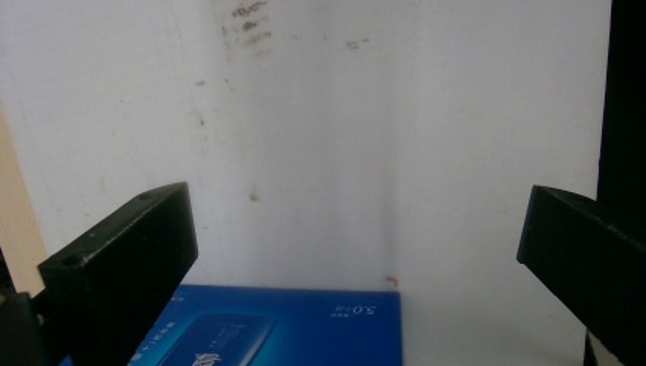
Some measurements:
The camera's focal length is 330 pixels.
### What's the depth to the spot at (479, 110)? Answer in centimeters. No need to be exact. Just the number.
23

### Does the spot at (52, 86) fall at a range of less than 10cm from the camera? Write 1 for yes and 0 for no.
0

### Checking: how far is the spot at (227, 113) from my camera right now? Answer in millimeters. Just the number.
266

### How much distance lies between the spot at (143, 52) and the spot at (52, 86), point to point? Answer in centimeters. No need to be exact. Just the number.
10

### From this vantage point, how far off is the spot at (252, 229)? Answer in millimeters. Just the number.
286

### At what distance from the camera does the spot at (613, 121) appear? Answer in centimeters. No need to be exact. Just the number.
21

